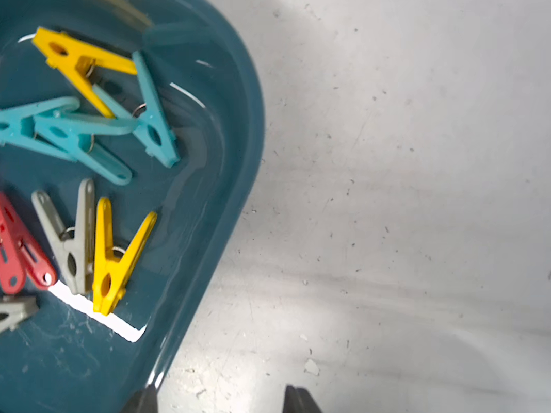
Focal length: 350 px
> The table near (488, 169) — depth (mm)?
195mm.
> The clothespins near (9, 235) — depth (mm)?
159mm.
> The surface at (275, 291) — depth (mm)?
184mm.
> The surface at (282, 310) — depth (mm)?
184mm.
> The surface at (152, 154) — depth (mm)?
171mm.
